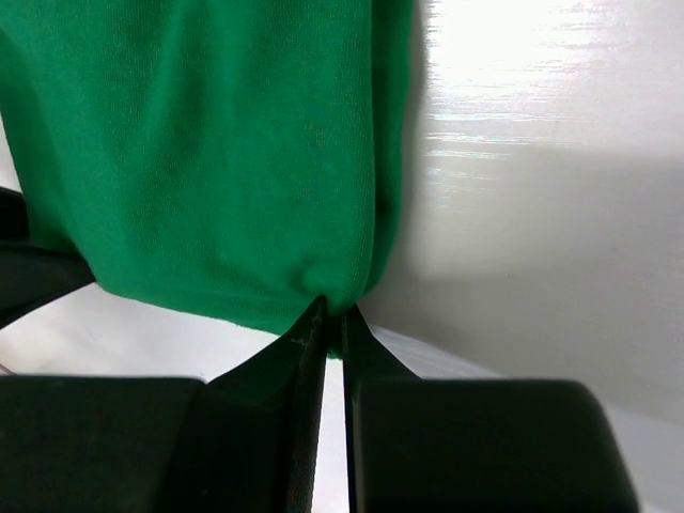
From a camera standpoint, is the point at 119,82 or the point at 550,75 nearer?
the point at 550,75

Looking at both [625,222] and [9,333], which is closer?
[625,222]

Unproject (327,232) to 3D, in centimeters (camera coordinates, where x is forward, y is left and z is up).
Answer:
(12.3, 0.7, 0.6)

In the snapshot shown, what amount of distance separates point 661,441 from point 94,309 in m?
0.300

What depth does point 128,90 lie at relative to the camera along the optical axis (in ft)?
0.439

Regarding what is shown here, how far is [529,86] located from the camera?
0.092m

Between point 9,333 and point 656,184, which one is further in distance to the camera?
point 9,333

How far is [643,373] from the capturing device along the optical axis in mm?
106

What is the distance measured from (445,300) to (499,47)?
70 millimetres

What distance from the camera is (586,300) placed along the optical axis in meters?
0.106

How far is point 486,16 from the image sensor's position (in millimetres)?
91

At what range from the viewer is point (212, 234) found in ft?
0.480

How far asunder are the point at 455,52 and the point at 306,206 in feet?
0.185

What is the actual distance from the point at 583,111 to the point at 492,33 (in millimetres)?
26

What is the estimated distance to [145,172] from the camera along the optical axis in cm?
14.3

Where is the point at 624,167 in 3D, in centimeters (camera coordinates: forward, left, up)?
(9.0, -5.9, 1.9)

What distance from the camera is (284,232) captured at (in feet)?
0.428
